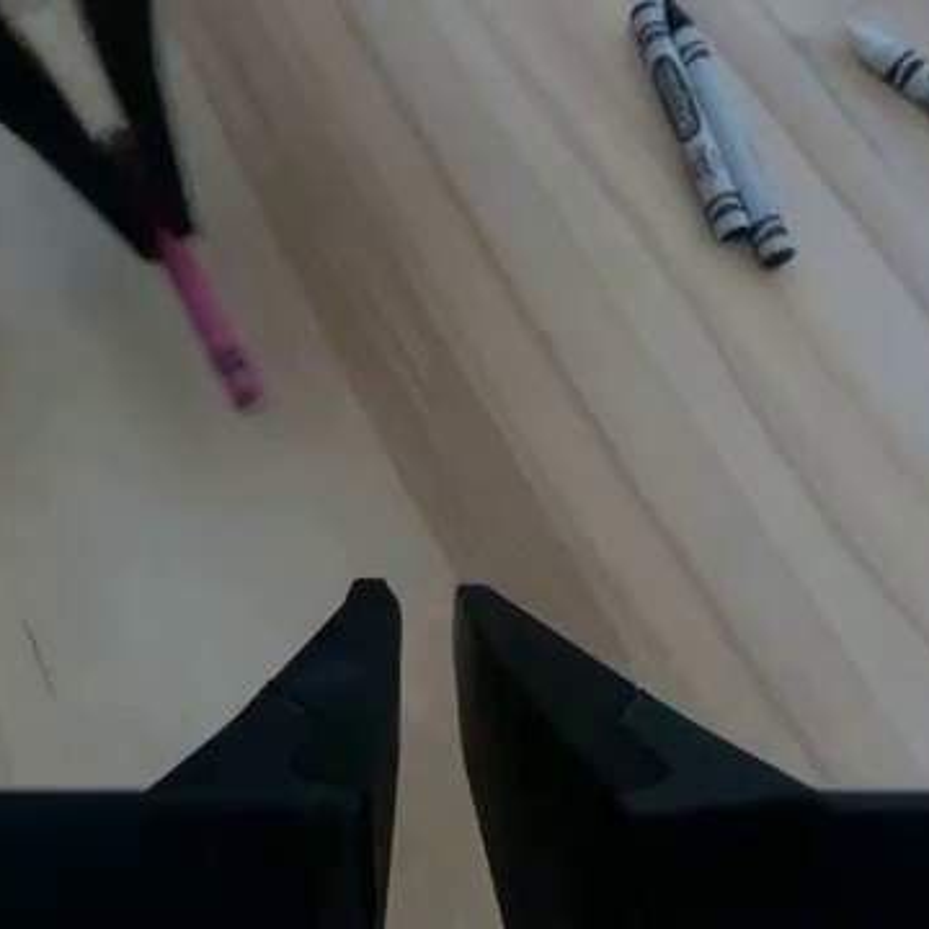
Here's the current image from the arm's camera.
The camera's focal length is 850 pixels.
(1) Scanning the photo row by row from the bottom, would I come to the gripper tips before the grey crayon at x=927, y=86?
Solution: yes
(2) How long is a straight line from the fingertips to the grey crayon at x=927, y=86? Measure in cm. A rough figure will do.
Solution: 23 centimeters
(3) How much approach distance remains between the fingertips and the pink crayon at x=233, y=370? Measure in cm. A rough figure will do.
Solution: 12 centimeters
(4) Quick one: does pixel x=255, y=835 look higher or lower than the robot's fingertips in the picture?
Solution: lower
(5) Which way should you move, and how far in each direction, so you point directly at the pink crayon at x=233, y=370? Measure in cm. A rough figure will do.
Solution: 4 centimeters to the left and 0 centimeters up
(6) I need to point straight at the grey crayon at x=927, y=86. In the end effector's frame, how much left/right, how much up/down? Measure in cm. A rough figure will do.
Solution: 15 centimeters to the right and 7 centimeters up
